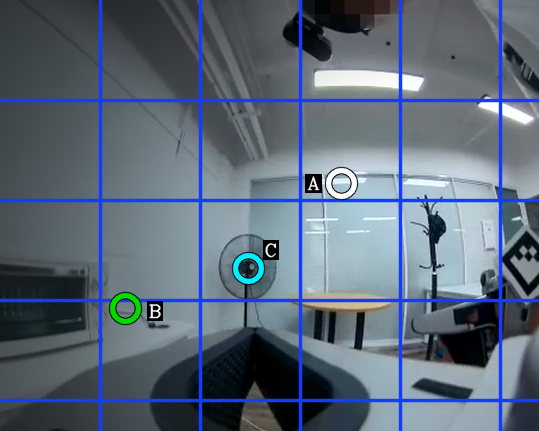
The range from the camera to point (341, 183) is 252 cm.
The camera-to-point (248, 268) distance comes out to 196 cm.
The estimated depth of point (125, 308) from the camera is 82 cm.
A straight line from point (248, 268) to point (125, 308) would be 132 cm long.
